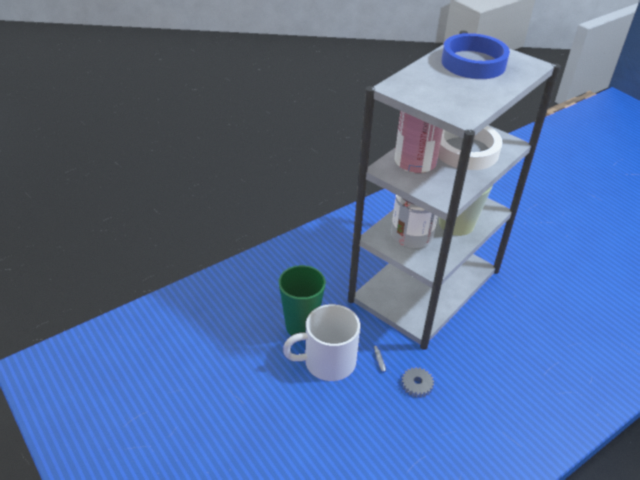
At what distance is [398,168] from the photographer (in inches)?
38.66

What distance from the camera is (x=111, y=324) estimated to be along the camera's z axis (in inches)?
43.64

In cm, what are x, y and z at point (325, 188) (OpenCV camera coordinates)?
(2.1, -19.5, 253.0)

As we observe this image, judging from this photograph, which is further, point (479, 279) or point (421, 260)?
point (479, 279)

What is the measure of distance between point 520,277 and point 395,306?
0.26 metres

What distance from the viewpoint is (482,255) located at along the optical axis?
126.0 centimetres

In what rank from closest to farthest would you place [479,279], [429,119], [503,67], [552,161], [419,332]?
[429,119], [503,67], [419,332], [479,279], [552,161]

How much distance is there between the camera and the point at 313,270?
1.07 metres

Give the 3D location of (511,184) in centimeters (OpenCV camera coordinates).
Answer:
(41.0, -11.9, 142.8)

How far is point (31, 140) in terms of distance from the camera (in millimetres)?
2705

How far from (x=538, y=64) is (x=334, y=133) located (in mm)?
1887

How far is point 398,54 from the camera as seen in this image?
3360mm

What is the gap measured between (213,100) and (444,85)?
2.22 metres

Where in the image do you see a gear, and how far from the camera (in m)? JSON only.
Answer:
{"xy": [415, 387], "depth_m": 1.020}

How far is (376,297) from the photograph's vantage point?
1.16 m

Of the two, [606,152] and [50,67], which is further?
[50,67]

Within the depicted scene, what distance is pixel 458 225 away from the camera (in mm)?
1060

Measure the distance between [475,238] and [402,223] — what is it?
0.449ft
